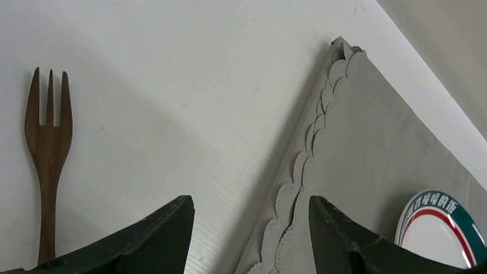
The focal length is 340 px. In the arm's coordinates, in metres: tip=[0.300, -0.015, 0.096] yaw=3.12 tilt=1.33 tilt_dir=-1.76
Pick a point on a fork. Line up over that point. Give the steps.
Fork: at (49, 140)
Where the gripper would land: (180, 235)
Offset right in the image ≈ -0.085 m
Offset up in the image ≈ 0.044 m
Image right, in the arm's axes = (cos(yaw), sin(yaw)) = (cos(3.12), sin(3.12)) = (-1.000, 0.022)
Image up, in the arm's axes = (-sin(yaw), cos(yaw)) = (-0.022, -1.000)
Move = offset right * image right + offset up * image up = -0.085 * (-1.000, 0.022) + 0.044 * (-0.022, -1.000) = (0.084, -0.046) m
Target = tip + move = (0.300, -0.015) + (0.084, -0.046) = (0.384, -0.061) m
Length of the move = sqrt(0.084^2 + (-0.046)^2) = 0.096 m
Lined up before the move (within 0.02 m)? 0.096 >= 0.02, so no
